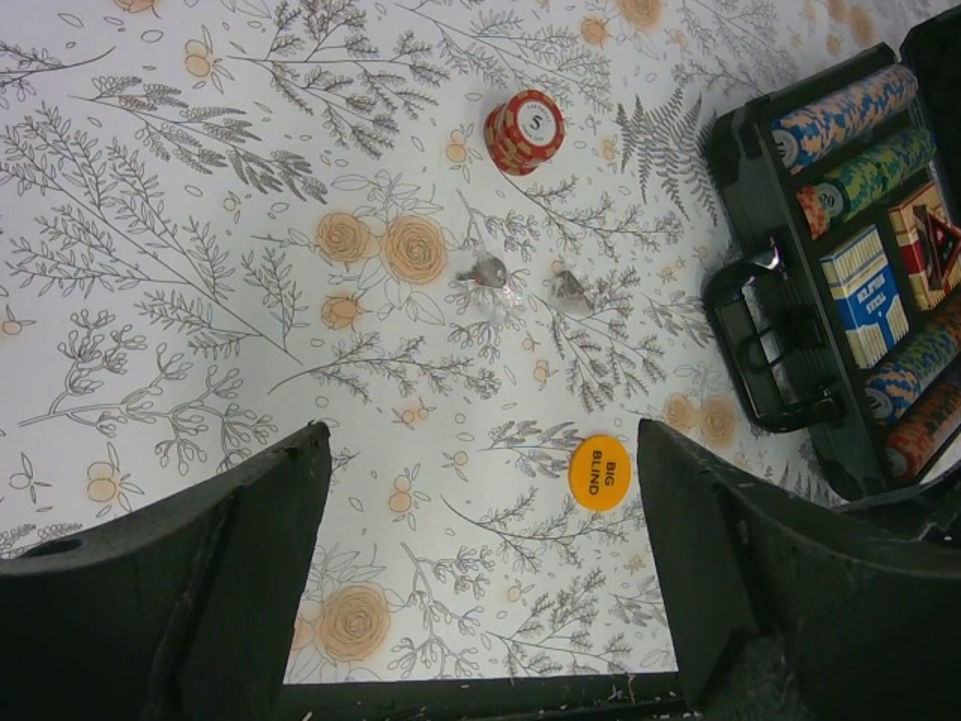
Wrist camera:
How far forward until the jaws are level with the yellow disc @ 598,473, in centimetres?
around 11.1 cm
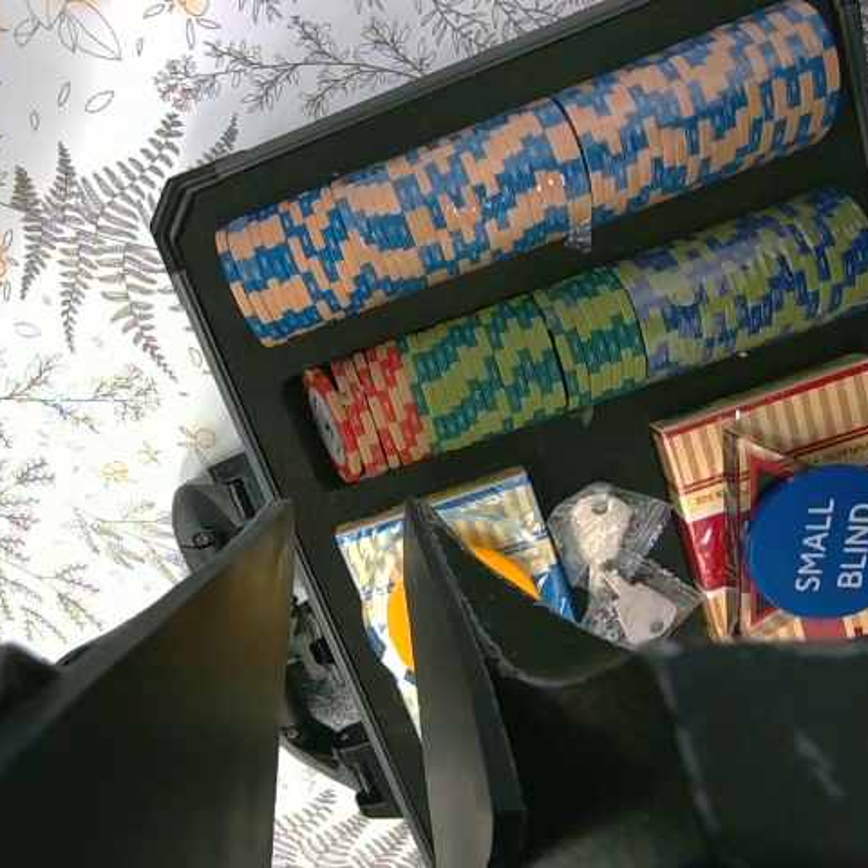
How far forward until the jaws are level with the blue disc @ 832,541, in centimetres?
around 2.5 cm
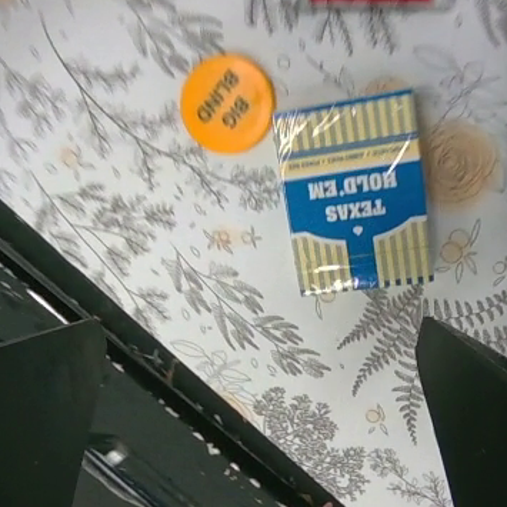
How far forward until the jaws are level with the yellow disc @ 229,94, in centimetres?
around 16.4 cm
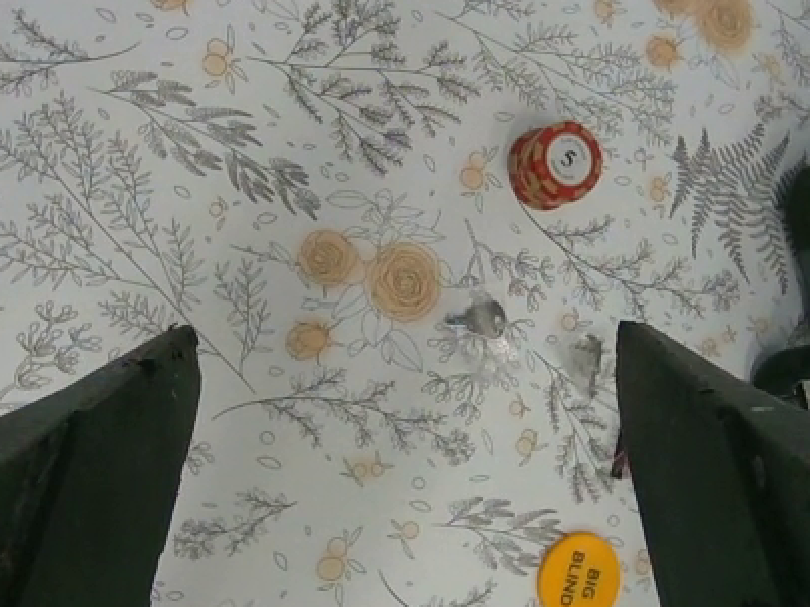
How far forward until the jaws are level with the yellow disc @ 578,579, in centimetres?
around 5.1 cm
